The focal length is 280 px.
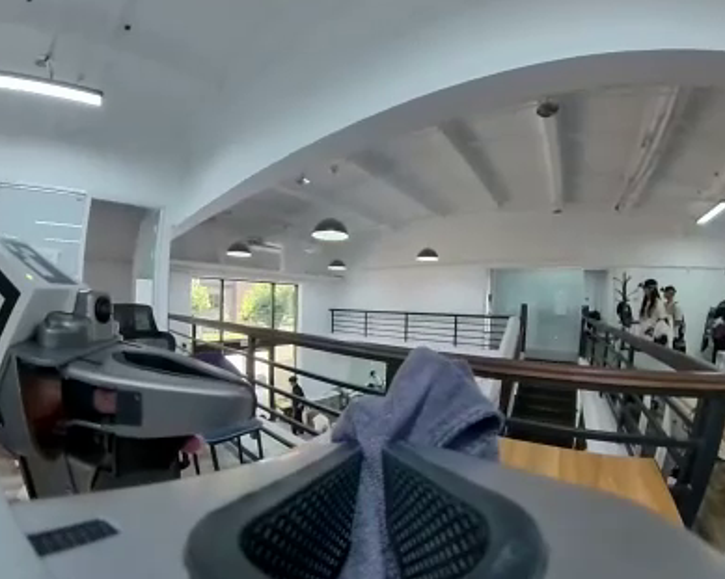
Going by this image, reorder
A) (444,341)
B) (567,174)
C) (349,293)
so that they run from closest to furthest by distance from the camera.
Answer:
(567,174) < (444,341) < (349,293)

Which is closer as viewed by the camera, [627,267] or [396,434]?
[396,434]

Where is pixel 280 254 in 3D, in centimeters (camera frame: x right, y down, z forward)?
(-188.1, -81.4, 633.2)

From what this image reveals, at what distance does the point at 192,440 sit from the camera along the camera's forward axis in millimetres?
157

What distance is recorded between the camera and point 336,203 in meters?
5.448

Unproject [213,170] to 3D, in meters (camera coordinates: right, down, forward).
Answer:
(-1.506, -1.205, 2.570)

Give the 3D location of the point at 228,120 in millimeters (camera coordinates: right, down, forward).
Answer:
(-1371, -1722, 2500)

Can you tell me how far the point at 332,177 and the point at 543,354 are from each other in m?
5.359

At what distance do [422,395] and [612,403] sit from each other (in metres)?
3.491

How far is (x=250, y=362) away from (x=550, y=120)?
13.174 feet

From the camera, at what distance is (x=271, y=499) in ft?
0.195

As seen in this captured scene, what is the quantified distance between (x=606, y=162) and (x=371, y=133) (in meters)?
4.068

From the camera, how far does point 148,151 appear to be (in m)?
2.762

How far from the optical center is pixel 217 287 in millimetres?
5911

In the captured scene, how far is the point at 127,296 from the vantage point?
13.673 ft

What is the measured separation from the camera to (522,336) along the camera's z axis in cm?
519.3

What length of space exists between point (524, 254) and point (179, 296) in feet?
23.330

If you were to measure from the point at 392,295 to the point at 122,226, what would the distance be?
18.495 feet

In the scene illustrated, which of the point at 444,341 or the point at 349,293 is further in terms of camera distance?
the point at 349,293

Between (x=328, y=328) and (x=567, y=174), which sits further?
(x=328, y=328)

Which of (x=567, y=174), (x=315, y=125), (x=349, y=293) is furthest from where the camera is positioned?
(x=349, y=293)

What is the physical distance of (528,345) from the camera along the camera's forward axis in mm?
5278

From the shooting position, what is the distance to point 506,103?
1.063m
